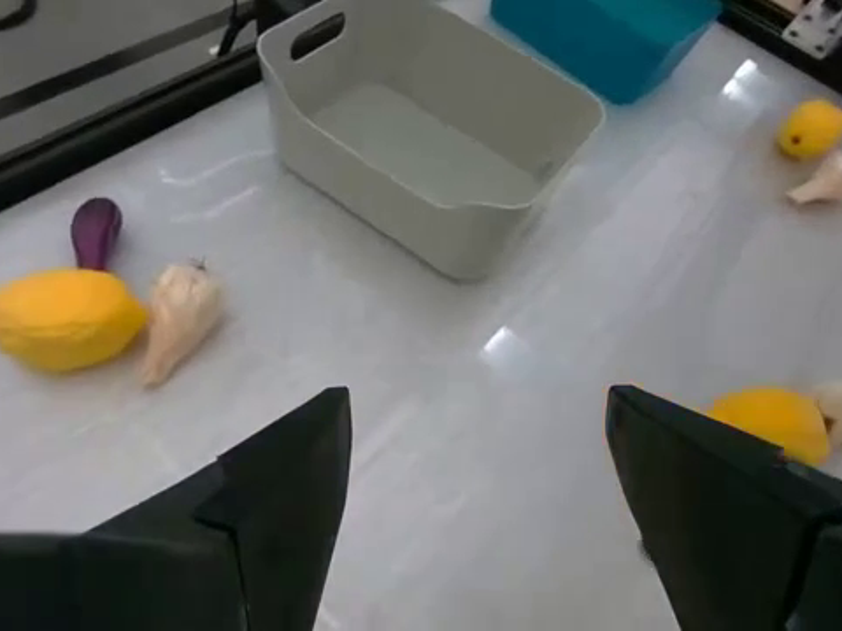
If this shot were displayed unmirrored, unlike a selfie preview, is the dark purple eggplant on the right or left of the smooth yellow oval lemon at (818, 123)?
left
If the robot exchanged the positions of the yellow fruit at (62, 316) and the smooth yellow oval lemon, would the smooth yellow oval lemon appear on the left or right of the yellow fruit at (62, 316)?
left
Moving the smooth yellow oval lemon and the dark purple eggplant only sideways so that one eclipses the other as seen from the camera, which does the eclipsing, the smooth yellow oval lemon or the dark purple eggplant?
the dark purple eggplant
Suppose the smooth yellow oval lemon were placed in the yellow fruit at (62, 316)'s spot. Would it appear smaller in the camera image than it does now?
no
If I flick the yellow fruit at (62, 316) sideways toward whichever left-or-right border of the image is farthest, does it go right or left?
right
